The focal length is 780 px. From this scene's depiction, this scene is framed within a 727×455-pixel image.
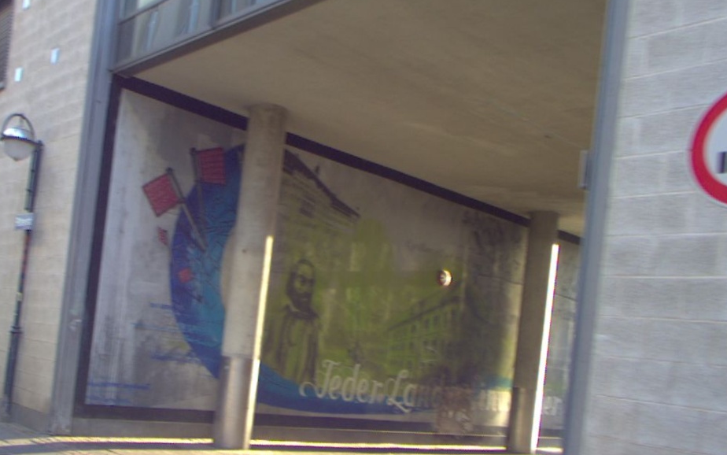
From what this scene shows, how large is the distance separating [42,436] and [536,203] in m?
9.21

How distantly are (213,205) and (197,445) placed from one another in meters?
3.02

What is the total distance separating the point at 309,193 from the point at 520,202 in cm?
447

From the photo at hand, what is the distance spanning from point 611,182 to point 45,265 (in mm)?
6961

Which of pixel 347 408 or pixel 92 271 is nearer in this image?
pixel 92 271

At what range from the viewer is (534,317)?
14576 millimetres

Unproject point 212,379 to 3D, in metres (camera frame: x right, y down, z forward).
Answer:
(-1.98, 1.92, 10.02)

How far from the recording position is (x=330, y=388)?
1161 centimetres

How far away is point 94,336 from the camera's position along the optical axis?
871cm

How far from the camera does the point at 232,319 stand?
9.61m

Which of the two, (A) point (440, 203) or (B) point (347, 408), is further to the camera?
(A) point (440, 203)

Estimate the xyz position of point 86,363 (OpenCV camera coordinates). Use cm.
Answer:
(-322, 149, 862)

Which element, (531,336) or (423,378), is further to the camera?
(531,336)

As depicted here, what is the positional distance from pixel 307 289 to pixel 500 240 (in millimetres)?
4909

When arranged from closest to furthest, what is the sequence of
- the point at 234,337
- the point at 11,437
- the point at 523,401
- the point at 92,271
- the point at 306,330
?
the point at 11,437 < the point at 92,271 < the point at 234,337 < the point at 306,330 < the point at 523,401

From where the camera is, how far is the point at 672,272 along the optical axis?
4.14 metres

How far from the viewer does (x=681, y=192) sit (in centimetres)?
419

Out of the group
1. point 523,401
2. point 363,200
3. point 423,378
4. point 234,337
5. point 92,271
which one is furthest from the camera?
point 523,401

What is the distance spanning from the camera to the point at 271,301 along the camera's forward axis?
425 inches

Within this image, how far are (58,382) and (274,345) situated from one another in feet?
10.9

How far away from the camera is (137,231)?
9.25m

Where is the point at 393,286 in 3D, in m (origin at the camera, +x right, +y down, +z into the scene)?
(0.47, 0.93, 12.72)

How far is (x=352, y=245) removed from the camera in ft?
39.6
